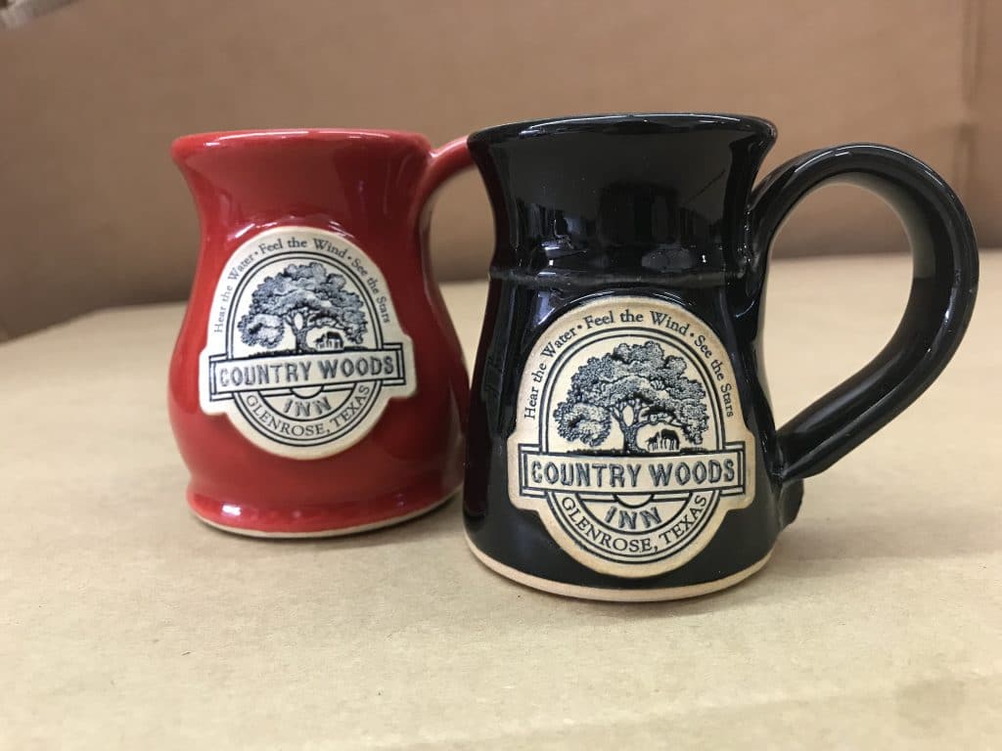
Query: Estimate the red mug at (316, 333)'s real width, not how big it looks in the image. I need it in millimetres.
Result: ~83 mm
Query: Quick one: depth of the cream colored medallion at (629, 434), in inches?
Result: ~13.8 in
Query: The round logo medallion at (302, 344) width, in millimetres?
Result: ~68 mm
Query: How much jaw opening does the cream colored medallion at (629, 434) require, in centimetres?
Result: ~6.2 cm
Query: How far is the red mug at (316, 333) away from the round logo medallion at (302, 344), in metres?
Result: ~0.005 m
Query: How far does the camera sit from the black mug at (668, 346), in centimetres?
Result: ~35.3 cm
